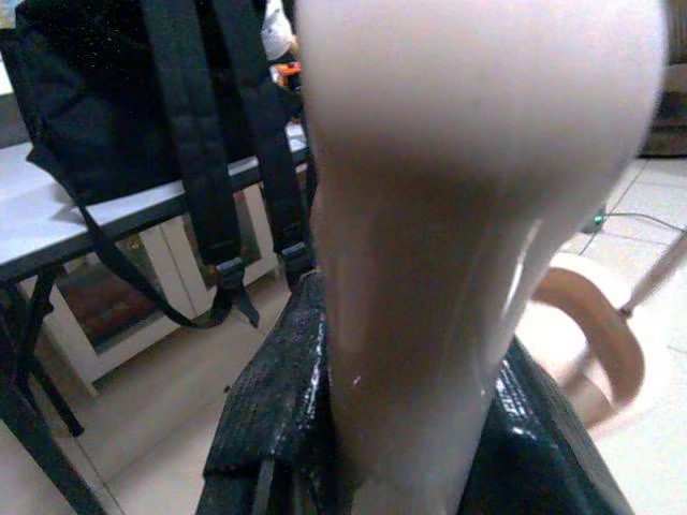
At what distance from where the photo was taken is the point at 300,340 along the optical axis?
6.5 centimetres

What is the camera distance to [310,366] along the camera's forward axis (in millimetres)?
61

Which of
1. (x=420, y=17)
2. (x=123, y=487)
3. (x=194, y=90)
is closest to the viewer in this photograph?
(x=420, y=17)

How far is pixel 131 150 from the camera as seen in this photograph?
442 millimetres

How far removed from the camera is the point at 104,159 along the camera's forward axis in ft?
1.42

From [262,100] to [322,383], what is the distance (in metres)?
0.42

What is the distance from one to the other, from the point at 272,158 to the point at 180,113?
103 millimetres

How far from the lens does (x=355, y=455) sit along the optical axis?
61 mm

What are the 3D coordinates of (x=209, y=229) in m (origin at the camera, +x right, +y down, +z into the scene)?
(-0.135, -0.028, 0.427)

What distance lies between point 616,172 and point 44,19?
500 millimetres

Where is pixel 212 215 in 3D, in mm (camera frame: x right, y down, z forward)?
(-132, -42, 424)

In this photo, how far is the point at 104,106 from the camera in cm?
41.7

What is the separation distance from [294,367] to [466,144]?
38 mm

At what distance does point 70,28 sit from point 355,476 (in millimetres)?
475

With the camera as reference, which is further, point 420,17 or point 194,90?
point 194,90

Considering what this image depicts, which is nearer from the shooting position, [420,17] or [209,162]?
[420,17]

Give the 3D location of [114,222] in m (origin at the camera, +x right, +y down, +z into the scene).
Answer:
(-0.226, -0.035, 0.422)

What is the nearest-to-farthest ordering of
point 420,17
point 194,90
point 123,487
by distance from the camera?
point 420,17 < point 194,90 < point 123,487

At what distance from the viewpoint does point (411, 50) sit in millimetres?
53

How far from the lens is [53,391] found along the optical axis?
3.275ft

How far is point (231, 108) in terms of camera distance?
17.25 inches

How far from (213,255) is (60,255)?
0.448 feet

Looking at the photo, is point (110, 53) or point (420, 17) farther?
point (110, 53)
